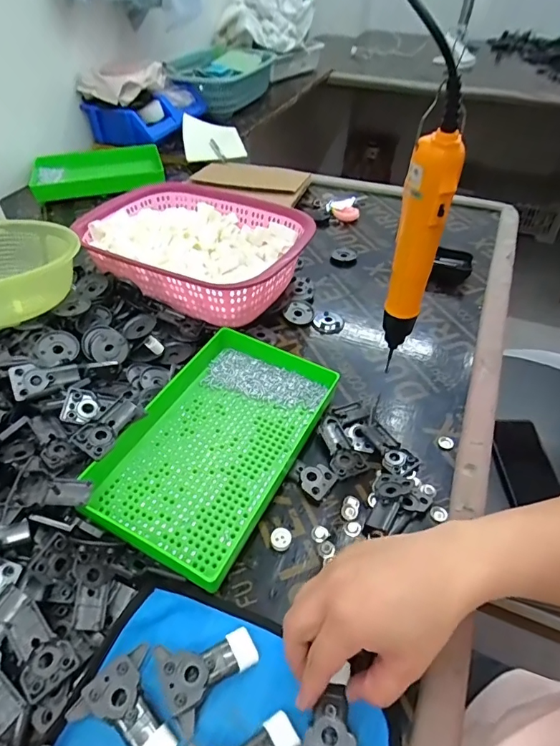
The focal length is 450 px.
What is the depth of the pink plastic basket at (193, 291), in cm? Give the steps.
Edge pixels: (75, 220), (282, 294)
True span across the view ≈ 31.1 cm
Apparent span = √((282 − 75)² + (294 − 220)²) = 220 px
Distance from the camera = focal length × true span / apparent span = 450 × 31.1 / 220 = 63.6 cm
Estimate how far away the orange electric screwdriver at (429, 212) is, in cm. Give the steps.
Edge pixels: (444, 129), (385, 370)
True span across the view ≈ 20.3 cm
Apparent span = √((444 − 385)² + (370 − 129)²) = 248 px
Distance from the camera = focal length × true span / apparent span = 450 × 20.3 / 248 = 36.8 cm
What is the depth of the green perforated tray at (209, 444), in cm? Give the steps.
Edge pixels: (262, 342), (137, 548)
True span across the view ≈ 23.6 cm
Apparent span = √((262 − 137)² + (548 − 342)²) = 241 px
Distance from the camera = focal length × true span / apparent span = 450 × 23.6 / 241 = 44.1 cm
